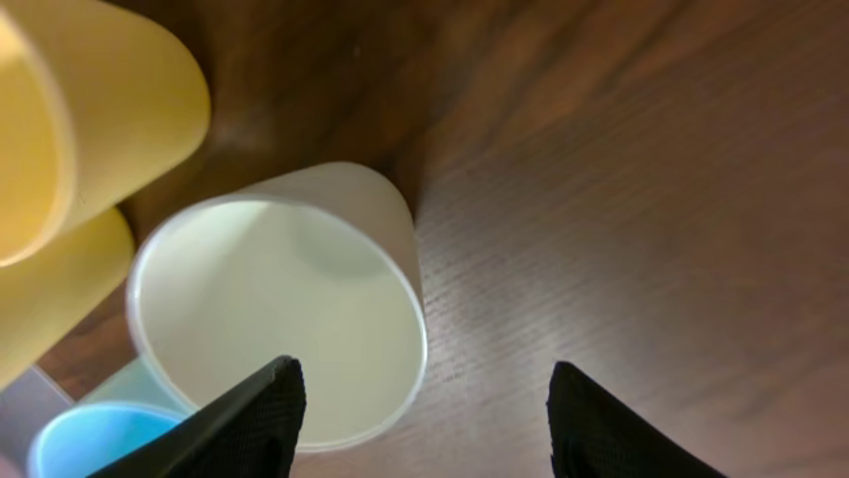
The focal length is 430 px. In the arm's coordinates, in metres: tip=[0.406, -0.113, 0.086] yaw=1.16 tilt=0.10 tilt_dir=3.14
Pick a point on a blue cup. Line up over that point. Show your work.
Blue cup: at (96, 433)
Spot straight below the gripper: (430, 243)
Error right in the image ≈ -0.105 m
Error up in the image ≈ -0.040 m
Image right, in the arm's axes = (cos(yaw), sin(yaw)) = (cos(1.16), sin(1.16)) = (0.399, 0.917)
Image up, in the arm's axes = (-sin(yaw), cos(yaw)) = (-0.917, 0.399)
Move = error right · image right + error up · image up = -0.105 · (0.399, 0.917) + (-0.040) · (-0.917, 0.399) = (-0.005, -0.112) m
Target = tip + move = (0.406, -0.113) + (-0.005, -0.112) = (0.401, -0.225) m
Length of the move = √((-0.005)² + (-0.112)²) = 0.112 m
Lined up before the move (within 0.02 m)? 0.112 ≥ 0.02, so no
